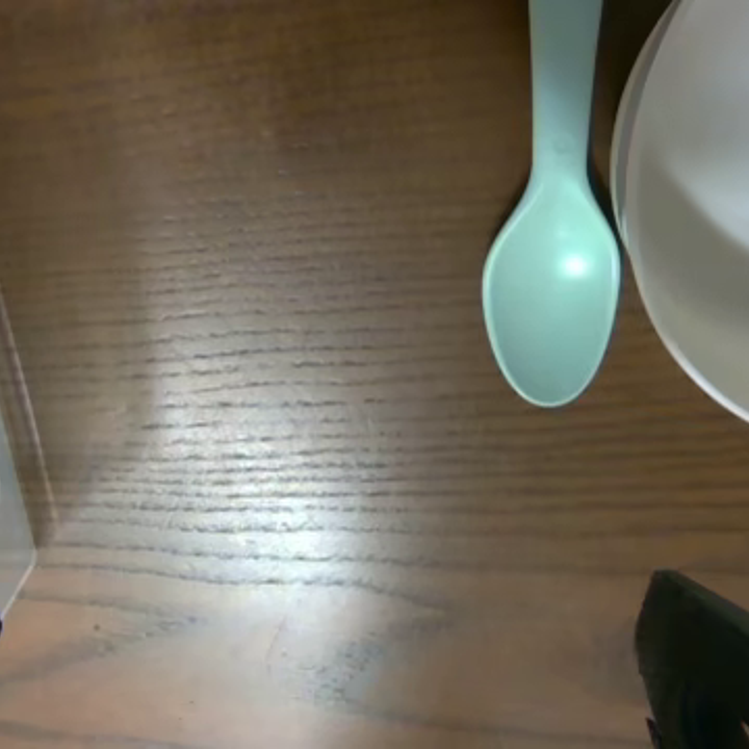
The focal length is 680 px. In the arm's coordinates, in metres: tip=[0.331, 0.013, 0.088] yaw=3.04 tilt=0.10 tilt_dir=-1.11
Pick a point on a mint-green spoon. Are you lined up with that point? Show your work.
Mint-green spoon: at (554, 267)
Going straight down, the gripper lands at: (328, 375)
Gap right in the image ≈ 0.055 m
Gap up in the image ≈ 0.035 m
Image right, in the arm's axes = (cos(yaw), sin(yaw)) = (cos(3.04), sin(3.04)) = (-0.995, 0.101)
Image up, in the arm's axes = (-sin(yaw), cos(yaw)) = (-0.101, -0.995)
Move = gap right × image right + gap up × image up = 0.055 × (-0.995, 0.101) + 0.035 × (-0.101, -0.995) = (-0.058, -0.029) m
New position = tip + move = (0.331, 0.013) + (-0.058, -0.029) = (0.273, -0.016) m
Length of the move = √((-0.058)² + (-0.029)²) = 0.065 m
Lined up (within 0.02 m)? 0.065 ≥ 0.02, so no
